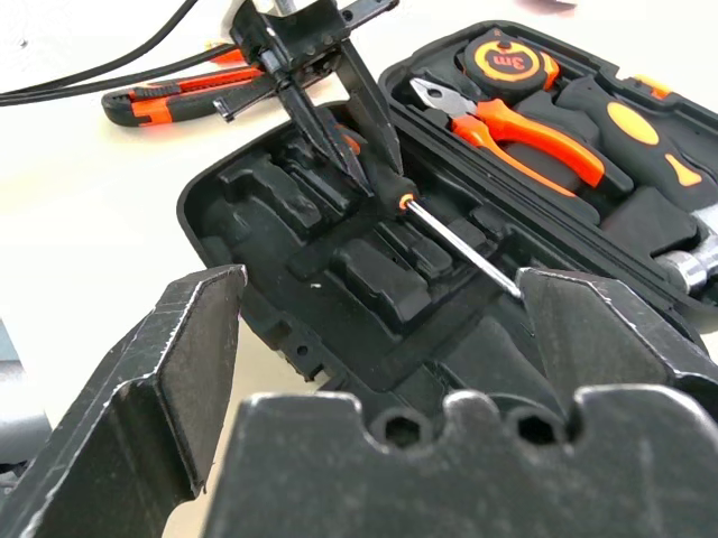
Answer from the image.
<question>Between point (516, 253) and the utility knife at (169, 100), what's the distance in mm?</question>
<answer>251</answer>
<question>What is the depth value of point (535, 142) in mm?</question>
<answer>266</answer>
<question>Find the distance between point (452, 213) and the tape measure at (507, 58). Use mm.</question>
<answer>139</answer>
